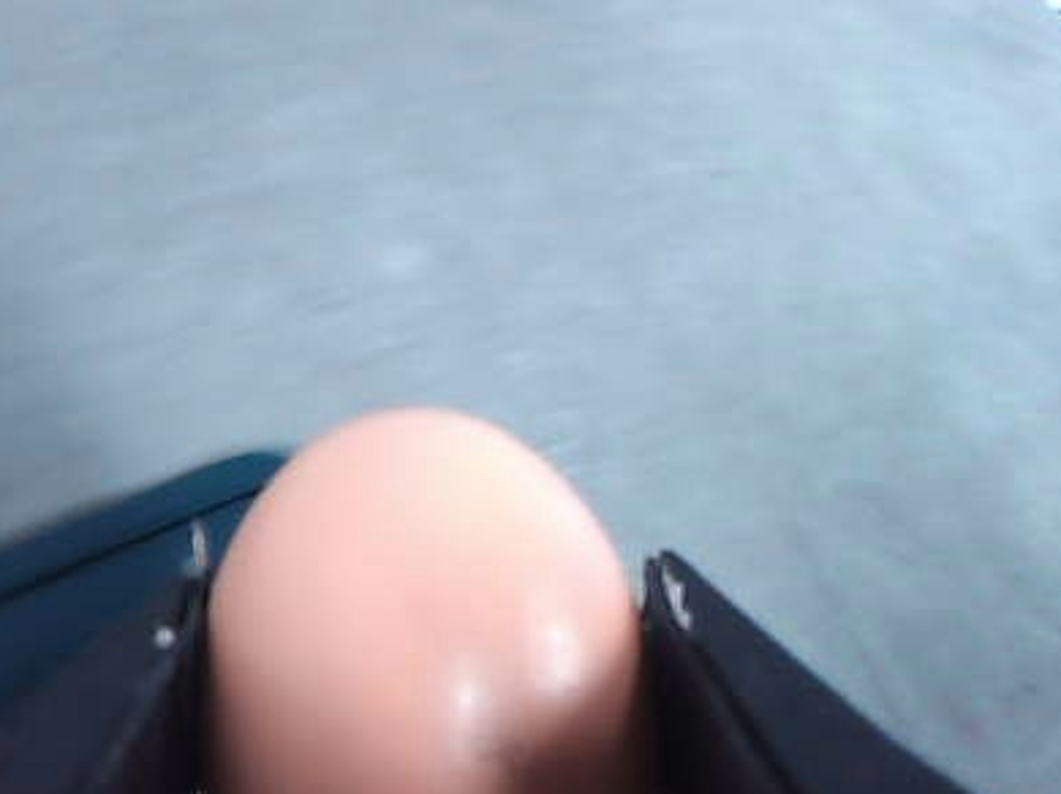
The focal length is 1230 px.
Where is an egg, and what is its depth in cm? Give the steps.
Position in the image: (433, 751)
Edges: (208, 682), (643, 682)
Apparent size = 643 − 208 = 435 px
Physical size ≈ 3.8 cm
Depth = focal length × physical size / apparent size = 1230 × 3.8 / 435 = 10.7 cm
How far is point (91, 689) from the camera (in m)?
0.098
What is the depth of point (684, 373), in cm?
49.3
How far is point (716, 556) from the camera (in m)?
0.446
